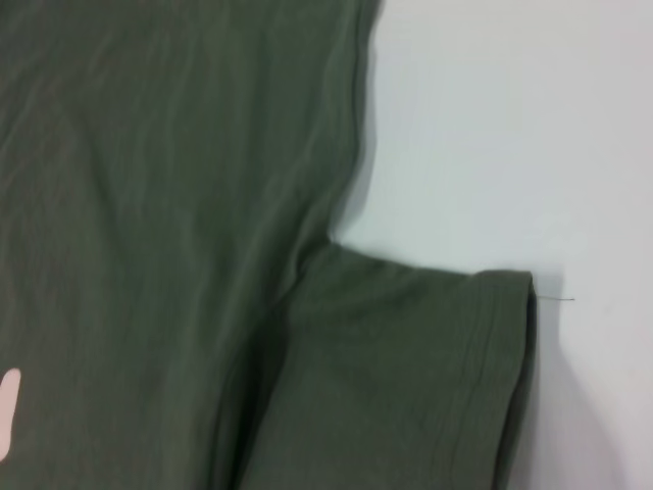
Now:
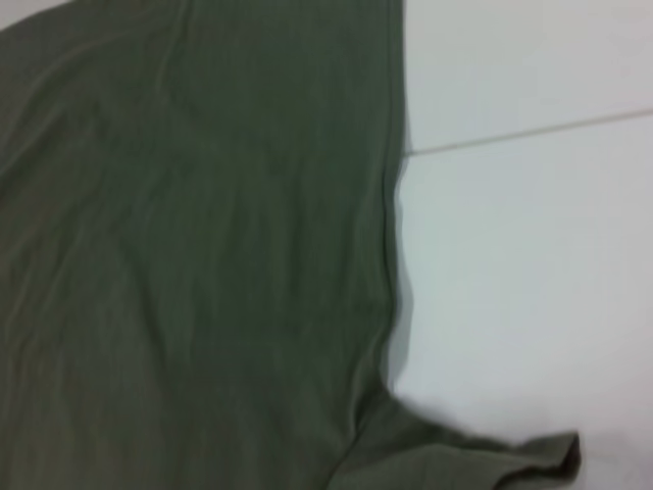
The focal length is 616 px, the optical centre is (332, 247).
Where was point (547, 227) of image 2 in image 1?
[532, 66]
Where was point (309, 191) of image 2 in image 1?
[274, 45]
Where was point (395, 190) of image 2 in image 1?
[368, 39]
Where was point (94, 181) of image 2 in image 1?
[45, 48]
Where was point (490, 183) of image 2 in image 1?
[472, 25]
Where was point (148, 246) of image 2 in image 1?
[100, 111]
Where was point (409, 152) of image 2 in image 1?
out of view
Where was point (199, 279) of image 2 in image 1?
[153, 141]
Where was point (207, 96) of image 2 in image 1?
out of view
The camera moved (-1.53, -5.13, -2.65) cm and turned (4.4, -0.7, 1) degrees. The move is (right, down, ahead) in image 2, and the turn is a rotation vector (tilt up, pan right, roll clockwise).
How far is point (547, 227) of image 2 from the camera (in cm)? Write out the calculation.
In image 1: (532, 66)
Lens distortion: small
Corrected for the turn = (532, 66) rotated by (-4.4, 0.7, -1) degrees = (534, 112)
Parallax in y = 112 - 227 = -115 px
Pixels from centre = 112 - 247 = -135 px
Depth = (focal length · move down - pixels from centre · move ahead) / parallax = (616 · (-5.13) - (-135) · (-2.65)) / (-115) = (-3160.08 - 357.75) / (-115) = -3517.83 / (-115) = 30.6 cm
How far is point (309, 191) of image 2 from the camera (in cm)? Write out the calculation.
In image 1: (274, 45)
Lens distortion: small
Corrected for the turn = (274, 45) rotated by (-4.4, 0.7, -1) degrees = (280, 97)
Parallax in y = 97 - 191 = -94 px
Pixels from centre = 97 - 247 = -150 px
Depth = (focal length · move down - pixels from centre · move ahead) / parallax = (616 · (-5.13) - (-150) · (-2.65)) / (-94) = (-3160.08 - 397.5) / (-94) = -3557.58 / (-94) = 37.8 cm
